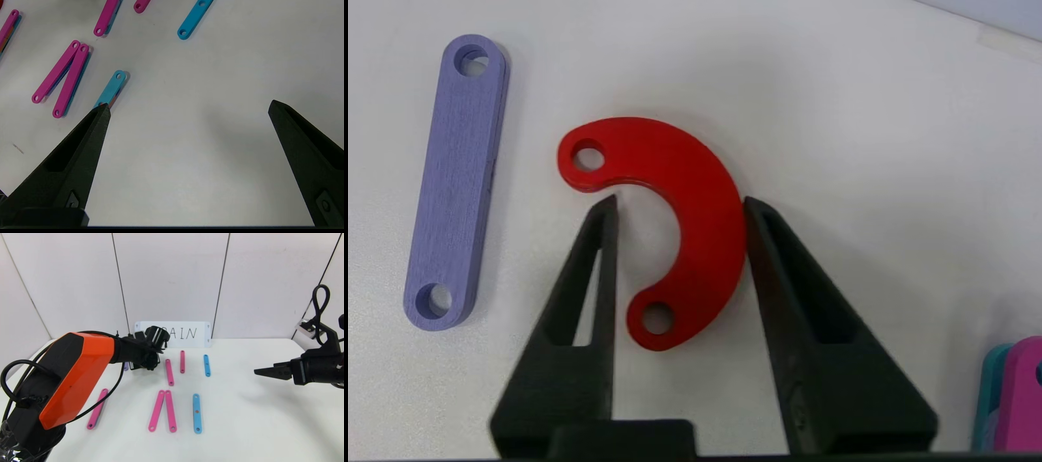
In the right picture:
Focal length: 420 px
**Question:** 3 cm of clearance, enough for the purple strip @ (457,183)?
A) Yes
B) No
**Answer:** A)

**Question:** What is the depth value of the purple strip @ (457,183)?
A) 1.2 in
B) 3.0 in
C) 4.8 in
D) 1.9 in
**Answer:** C)

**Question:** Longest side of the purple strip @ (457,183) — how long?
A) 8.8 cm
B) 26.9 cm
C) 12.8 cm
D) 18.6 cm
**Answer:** A)

